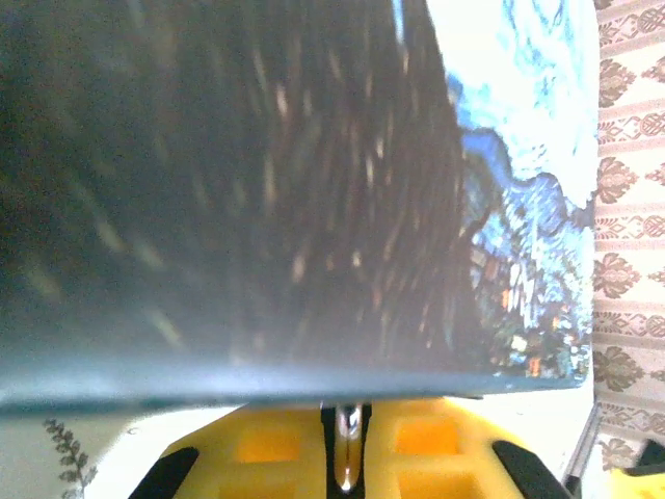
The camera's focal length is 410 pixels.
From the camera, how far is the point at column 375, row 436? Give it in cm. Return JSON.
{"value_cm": 6.6}
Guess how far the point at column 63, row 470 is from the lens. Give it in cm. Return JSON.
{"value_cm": 8.2}
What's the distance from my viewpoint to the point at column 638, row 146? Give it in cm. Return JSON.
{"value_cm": 56.5}
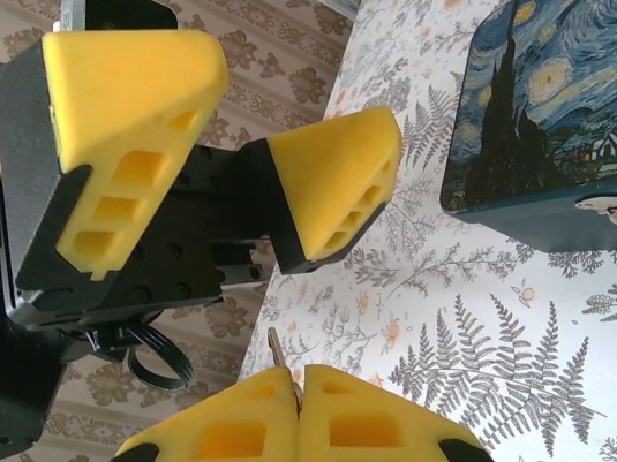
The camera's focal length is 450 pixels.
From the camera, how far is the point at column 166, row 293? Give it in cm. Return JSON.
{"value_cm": 14.7}
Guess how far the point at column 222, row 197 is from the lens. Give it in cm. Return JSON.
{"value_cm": 18.9}
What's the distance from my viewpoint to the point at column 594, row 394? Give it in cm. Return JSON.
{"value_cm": 22.1}
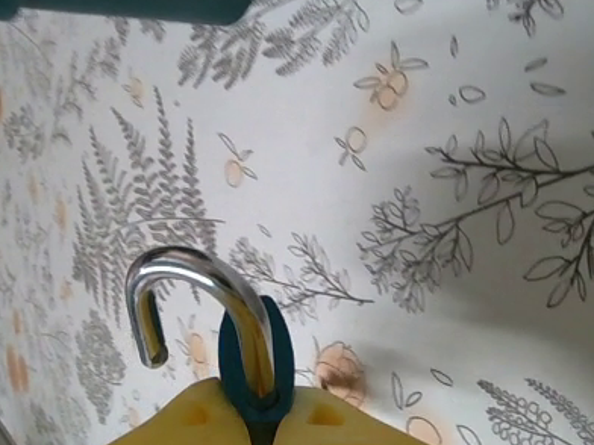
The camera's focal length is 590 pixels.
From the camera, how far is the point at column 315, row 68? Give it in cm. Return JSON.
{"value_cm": 14.0}
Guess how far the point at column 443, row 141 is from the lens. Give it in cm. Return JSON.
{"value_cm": 11.4}
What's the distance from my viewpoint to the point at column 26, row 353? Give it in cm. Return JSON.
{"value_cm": 41.9}
